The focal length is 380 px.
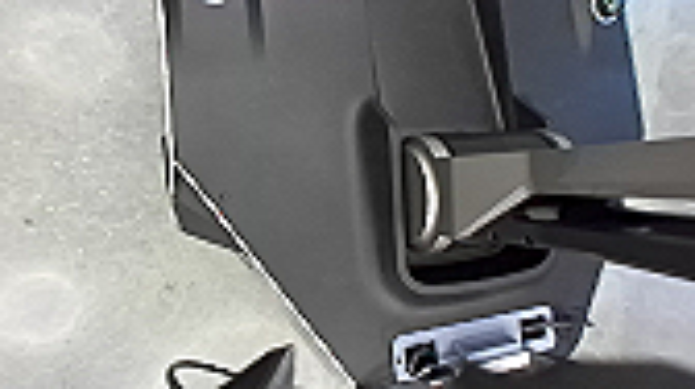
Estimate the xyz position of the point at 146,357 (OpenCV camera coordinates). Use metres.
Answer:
(-0.358, 0.292, 0.670)

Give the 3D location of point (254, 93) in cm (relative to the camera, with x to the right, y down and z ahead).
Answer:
(-10.0, -10.9, 40.3)

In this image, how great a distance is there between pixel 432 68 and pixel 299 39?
7.24 inches

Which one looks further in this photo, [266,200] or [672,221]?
[266,200]

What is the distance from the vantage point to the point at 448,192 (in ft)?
1.107

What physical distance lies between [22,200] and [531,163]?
0.750 metres

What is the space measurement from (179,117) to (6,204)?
0.454m

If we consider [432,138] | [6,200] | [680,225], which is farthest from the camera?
[6,200]

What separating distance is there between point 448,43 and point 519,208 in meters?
0.303

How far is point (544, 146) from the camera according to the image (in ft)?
1.285

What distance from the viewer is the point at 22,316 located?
62.3 cm

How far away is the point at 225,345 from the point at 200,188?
17.74 inches

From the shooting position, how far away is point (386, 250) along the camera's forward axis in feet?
1.337

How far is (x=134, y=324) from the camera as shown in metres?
0.661

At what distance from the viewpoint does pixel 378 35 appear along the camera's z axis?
48.7 centimetres

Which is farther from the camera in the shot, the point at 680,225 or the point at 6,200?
the point at 6,200

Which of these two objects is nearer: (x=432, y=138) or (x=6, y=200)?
(x=432, y=138)

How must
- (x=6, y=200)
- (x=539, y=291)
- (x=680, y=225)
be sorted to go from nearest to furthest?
1. (x=680, y=225)
2. (x=539, y=291)
3. (x=6, y=200)

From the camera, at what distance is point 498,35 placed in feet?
1.662

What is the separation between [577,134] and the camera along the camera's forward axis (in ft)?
1.702

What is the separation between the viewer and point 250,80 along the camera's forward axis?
403 millimetres

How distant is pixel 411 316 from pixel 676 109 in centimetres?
107.2

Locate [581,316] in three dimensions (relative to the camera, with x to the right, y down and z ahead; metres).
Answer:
(0.311, 0.162, 0.498)
